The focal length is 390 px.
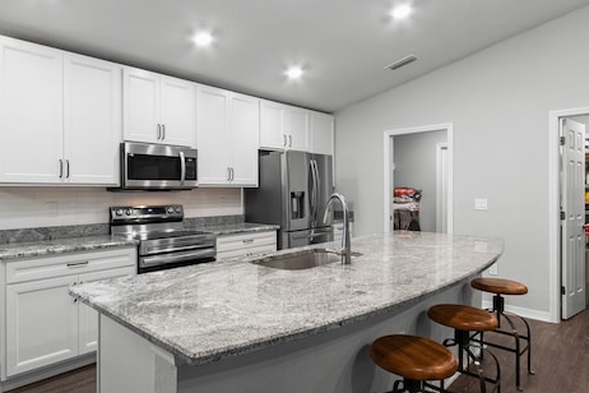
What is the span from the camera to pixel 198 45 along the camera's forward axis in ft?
10.8

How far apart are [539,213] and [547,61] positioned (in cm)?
153

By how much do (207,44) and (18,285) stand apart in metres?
2.33

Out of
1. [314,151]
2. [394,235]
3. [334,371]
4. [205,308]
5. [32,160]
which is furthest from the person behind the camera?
[314,151]

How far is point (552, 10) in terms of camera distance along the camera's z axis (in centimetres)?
389

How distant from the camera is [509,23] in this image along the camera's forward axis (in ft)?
13.0

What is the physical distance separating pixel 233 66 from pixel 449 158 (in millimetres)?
2713

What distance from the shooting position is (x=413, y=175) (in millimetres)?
7486

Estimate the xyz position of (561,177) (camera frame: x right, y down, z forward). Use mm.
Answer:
(2658, -184, 4078)

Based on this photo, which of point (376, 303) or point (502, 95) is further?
point (502, 95)

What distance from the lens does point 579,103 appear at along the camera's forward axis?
3953mm

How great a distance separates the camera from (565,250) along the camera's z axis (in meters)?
4.13

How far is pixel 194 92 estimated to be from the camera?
3814 millimetres

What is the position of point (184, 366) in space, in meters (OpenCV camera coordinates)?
(-0.33, 0.50, 1.13)

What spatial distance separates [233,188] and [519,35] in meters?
3.49

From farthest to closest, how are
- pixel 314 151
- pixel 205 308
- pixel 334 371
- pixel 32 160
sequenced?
pixel 314 151, pixel 32 160, pixel 334 371, pixel 205 308

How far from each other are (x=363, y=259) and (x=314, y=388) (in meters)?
0.90

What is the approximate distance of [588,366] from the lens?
3043 mm

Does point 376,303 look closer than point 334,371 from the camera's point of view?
Yes

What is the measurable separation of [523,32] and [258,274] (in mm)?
4080

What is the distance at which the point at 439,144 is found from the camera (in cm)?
713

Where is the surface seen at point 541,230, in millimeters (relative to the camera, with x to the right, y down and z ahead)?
(2496, 345, 4130)

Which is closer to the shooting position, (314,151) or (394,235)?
(394,235)
